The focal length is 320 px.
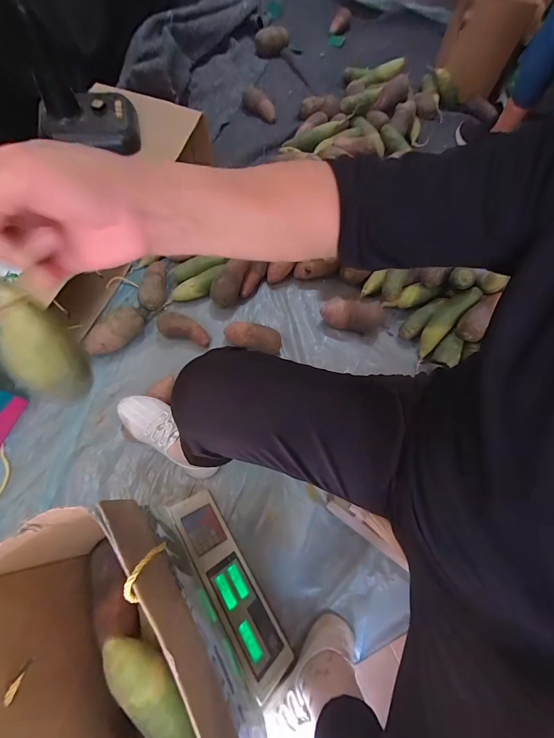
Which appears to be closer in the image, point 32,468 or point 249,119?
point 32,468

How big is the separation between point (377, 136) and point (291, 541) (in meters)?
1.329

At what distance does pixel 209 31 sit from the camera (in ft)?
4.560

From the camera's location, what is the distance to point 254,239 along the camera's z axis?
251 mm

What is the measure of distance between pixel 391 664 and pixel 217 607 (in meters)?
0.322

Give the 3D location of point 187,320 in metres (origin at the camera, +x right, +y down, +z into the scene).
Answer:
(-0.234, -0.125, 0.819)

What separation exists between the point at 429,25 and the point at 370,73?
763mm

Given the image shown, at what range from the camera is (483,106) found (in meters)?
1.282

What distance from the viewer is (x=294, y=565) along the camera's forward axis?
646 millimetres

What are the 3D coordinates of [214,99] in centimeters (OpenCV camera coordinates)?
(-22.0, -95.2, 111.3)

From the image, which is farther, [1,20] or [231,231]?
[1,20]

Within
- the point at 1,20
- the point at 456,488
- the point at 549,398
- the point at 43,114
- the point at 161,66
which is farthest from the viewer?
the point at 161,66

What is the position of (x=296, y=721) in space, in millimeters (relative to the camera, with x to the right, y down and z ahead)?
(31, 551, 492)

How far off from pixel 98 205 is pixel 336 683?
658mm

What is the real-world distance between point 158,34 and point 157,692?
181.9 centimetres

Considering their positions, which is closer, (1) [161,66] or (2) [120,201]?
(2) [120,201]

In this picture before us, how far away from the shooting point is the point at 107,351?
0.794m

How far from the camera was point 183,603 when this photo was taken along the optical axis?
37.3 cm

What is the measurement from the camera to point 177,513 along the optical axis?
603 millimetres

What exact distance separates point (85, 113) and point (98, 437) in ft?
2.802

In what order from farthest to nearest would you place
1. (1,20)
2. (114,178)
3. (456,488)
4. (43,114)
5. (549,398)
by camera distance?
(43,114) → (1,20) → (456,488) → (549,398) → (114,178)

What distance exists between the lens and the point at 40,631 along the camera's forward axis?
359mm

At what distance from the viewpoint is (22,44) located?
27.97 inches
